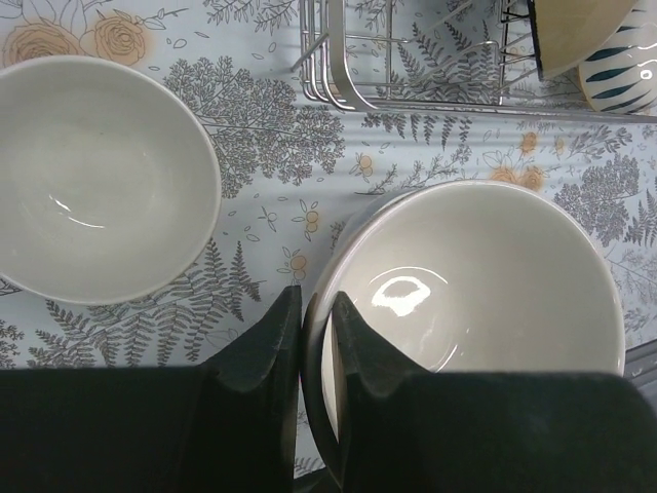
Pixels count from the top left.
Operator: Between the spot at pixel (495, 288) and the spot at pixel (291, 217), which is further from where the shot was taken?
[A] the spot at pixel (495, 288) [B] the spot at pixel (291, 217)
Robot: B
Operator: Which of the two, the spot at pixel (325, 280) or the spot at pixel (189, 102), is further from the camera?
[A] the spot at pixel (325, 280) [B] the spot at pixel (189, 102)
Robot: B
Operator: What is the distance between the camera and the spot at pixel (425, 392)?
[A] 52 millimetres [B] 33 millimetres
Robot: B
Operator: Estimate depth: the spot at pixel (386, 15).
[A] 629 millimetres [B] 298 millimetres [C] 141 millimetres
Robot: B
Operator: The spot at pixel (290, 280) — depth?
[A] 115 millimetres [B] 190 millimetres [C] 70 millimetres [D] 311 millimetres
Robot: D
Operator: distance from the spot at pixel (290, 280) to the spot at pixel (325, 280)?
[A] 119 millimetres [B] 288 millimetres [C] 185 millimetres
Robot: C
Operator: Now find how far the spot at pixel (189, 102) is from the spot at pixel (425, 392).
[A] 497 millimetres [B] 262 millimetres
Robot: B
